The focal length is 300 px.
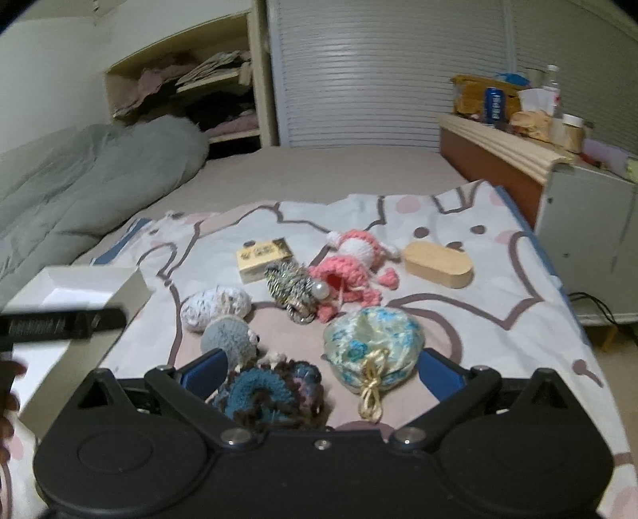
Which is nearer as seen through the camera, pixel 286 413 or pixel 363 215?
pixel 286 413

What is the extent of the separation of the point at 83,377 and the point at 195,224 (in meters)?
0.371

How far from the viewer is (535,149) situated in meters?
0.310

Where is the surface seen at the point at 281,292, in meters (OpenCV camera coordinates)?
(-0.048, 0.015, 0.321)

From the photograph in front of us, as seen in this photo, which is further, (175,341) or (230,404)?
(175,341)

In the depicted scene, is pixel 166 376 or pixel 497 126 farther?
pixel 497 126

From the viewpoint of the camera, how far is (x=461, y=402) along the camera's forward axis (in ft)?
0.217

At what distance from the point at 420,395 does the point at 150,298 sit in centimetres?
36.2

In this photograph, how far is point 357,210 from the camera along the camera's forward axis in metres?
0.499

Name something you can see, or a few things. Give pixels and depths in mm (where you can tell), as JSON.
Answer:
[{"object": "floral pouch", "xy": [373, 347], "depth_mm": 241}, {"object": "wooden oval case", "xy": [436, 264], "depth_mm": 332}, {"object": "wooden headboard shelf", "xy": [502, 139], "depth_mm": 411}, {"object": "grey cabinet", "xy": [590, 224]}, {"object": "pink crochet doll", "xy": [350, 271], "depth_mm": 302}, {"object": "grey knit ball", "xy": [231, 339], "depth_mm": 238}]

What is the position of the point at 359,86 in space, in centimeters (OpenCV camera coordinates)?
(12.0, -69.4, 91.6)

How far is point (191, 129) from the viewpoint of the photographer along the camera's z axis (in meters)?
0.944

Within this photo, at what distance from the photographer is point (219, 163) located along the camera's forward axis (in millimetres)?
1020

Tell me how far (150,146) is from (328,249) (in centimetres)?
86.3

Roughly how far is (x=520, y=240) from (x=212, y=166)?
1018 mm

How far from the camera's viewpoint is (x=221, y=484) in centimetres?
4.1

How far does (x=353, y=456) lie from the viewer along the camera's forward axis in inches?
1.99

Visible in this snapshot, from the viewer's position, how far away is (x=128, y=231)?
595mm
